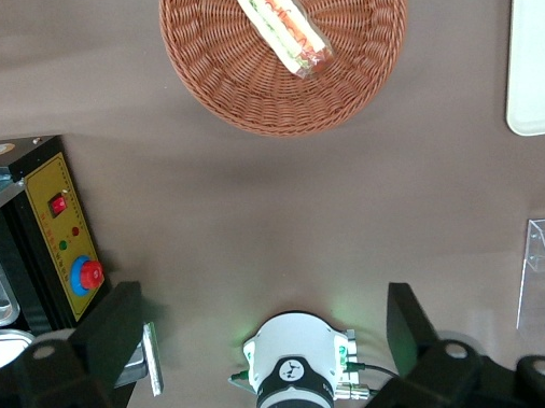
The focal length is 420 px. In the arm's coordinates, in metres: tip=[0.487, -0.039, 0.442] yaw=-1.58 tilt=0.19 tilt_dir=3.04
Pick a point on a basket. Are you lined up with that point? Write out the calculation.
Basket: at (198, 53)
Where the gripper would land: (293, 83)
Offset right in the image ~ -0.120 m
Offset up in the image ~ 0.043 m
Image right, in the arm's axes = (cos(yaw), sin(yaw)) = (cos(-1.58), sin(-1.58)) = (-0.009, -1.000)
Image up, in the arm's axes = (-sin(yaw), cos(yaw)) = (1.000, -0.009)
Move = offset right * image right + offset up * image up = -0.120 * (-0.009, -1.000) + 0.043 * (1.000, -0.009) = (0.044, 0.120) m
New position = tip + move = (0.487, -0.039) + (0.044, 0.120) = (0.531, 0.081) m
Distance to move = sqrt(0.044**2 + 0.120**2) = 0.128 m
Lined up (within 0.02 m)? 0.128 >= 0.02, so no
